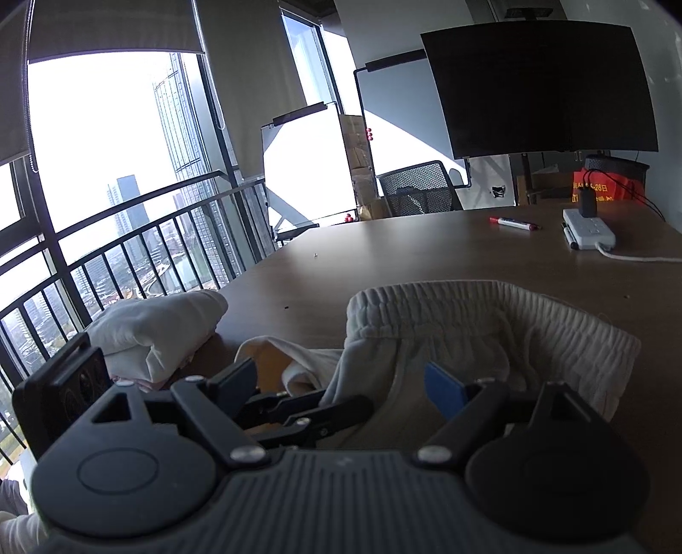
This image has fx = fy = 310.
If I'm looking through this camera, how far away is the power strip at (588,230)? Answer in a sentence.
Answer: From where the picture was taken, the power strip at (588,230) is about 0.50 meters away.
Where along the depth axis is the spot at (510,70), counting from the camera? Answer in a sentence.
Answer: Along the camera's viewing axis, the spot at (510,70) is 1.27 meters out.
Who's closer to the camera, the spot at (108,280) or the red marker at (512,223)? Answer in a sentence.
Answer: Looking at the spot at (108,280) and the red marker at (512,223), what sits nearer the lens is the red marker at (512,223).
